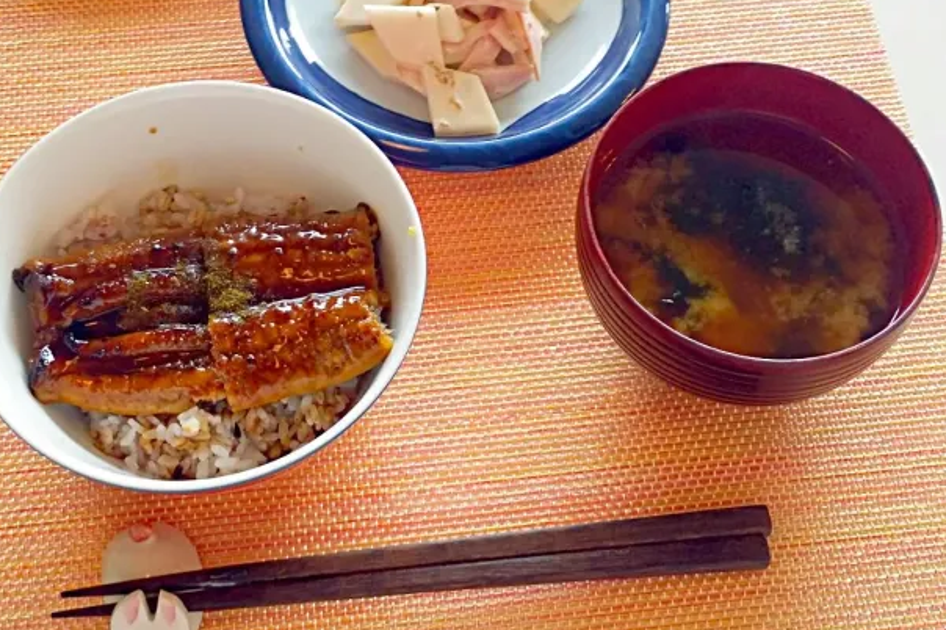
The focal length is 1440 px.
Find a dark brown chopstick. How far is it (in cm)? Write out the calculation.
Location: (484, 572)
Edge pixels: (52, 616), (766, 547)
Span in pixels = sqrt((766 - 52)^2 + (616 - 547)^2) = 717 px
Real span ≈ 20.6 cm
Distance from the camera = focal length * real span / span in pixels = 1440 * 20.6 / 717 = 41.4 cm
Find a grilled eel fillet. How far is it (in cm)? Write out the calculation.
Location: (199, 278)
Edge pixels: (36, 340), (384, 293)
Span in pixels = sqrt((384 - 36)^2 + (340 - 293)^2) = 351 px
Real span ≈ 10.2 cm
Distance from the camera = focal length * real span / span in pixels = 1440 * 10.2 / 351 = 41.8 cm
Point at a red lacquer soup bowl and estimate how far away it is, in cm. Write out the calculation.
Location: (821, 135)
Edge pixels: (655, 373), (852, 94)
Span in pixels = sqrt((852 - 655)^2 + (373 - 94)^2) = 342 px
Real span ≈ 9.9 cm
Distance from the camera = focal length * real span / span in pixels = 1440 * 9.9 / 342 = 41.7 cm
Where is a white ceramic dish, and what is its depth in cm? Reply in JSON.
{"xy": [141, 166], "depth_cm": 45.0}
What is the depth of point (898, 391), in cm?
45.5
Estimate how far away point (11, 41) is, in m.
0.521
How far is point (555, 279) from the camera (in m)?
0.476
